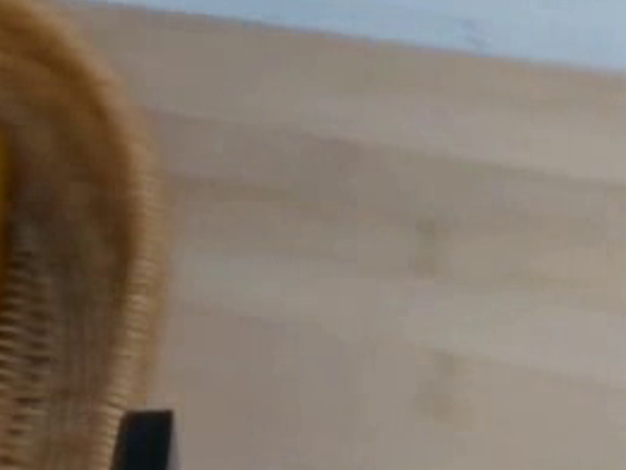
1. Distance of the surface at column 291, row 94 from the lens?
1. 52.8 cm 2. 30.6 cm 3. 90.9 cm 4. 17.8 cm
1
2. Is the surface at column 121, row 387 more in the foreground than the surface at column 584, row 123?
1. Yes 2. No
1
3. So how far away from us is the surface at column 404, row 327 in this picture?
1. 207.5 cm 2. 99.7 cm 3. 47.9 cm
3
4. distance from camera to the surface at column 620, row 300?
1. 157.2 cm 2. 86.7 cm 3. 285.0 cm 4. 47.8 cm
4
